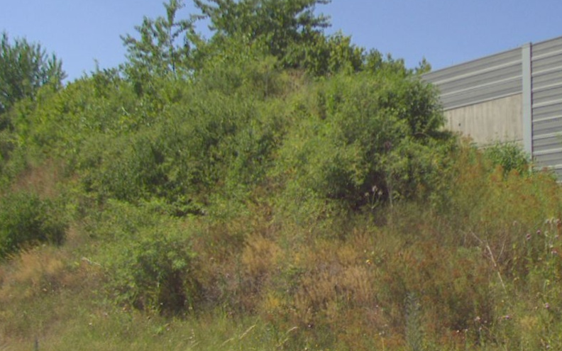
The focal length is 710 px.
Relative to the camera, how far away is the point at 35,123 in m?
36.1

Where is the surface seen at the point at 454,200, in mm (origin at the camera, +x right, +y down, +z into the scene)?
(2684, 373, 10856)

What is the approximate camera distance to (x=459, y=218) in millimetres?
10308

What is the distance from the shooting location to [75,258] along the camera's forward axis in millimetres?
14575

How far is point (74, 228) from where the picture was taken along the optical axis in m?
15.7

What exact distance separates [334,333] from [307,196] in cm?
341

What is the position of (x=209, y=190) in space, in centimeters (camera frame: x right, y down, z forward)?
(-136, 30, 1378)

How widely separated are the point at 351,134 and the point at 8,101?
114 ft

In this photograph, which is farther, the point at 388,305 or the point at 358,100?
the point at 358,100

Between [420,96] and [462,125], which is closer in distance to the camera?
[420,96]

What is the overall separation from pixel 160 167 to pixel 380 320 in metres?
7.00

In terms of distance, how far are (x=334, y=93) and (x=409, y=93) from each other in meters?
1.38

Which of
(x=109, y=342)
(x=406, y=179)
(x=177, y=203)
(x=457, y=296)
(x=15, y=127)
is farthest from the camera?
(x=15, y=127)

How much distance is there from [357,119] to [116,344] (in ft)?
17.0

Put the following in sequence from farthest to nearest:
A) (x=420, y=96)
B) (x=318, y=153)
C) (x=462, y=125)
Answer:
(x=462, y=125)
(x=420, y=96)
(x=318, y=153)

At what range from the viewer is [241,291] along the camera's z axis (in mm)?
10201

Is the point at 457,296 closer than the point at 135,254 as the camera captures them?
Yes

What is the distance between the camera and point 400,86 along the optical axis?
1261 cm

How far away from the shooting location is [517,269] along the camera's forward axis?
8.88 meters

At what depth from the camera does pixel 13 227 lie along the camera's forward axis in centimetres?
1720

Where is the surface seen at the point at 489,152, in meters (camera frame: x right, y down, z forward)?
(4.35, -0.46, 14.71)

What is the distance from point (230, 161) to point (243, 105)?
71.6 inches

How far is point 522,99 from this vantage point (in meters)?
15.3
